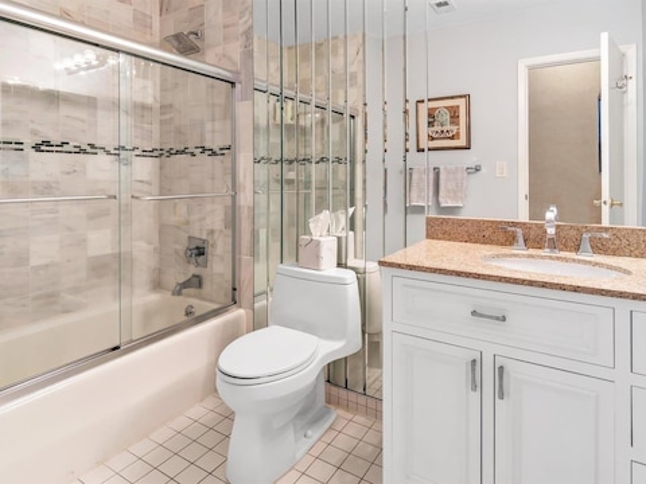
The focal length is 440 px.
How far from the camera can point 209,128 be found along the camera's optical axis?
7.96 ft

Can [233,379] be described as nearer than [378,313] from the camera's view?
Yes

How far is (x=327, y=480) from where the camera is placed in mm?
1654

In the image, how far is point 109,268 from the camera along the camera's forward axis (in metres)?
2.47

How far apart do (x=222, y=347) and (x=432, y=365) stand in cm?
128

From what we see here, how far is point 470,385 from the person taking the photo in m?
1.32

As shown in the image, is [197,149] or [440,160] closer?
[440,160]

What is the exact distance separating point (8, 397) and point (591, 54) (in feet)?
7.50

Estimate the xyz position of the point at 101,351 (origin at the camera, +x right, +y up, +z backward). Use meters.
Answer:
(-0.96, -0.47, -1.87)

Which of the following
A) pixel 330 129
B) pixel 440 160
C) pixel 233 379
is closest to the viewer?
pixel 233 379

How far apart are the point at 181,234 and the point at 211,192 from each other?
0.34 meters

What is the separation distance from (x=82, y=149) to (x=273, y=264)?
1.20 m

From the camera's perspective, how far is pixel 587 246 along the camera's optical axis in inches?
60.9

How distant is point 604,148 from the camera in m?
1.52

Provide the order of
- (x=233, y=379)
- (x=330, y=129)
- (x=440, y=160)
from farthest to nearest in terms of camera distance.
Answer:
1. (x=330, y=129)
2. (x=440, y=160)
3. (x=233, y=379)

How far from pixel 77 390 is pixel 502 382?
4.87ft

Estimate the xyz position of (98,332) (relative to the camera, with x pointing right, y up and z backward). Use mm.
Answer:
(-1140, -462, -2200)

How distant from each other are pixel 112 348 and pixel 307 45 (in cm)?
168

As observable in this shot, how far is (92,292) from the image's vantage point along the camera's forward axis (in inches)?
94.7

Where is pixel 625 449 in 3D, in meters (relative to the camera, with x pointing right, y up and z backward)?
(0.74, -0.51, -1.13)

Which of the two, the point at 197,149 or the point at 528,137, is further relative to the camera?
the point at 197,149

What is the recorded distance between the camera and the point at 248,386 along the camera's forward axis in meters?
1.49

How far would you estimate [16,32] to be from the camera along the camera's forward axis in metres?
1.85
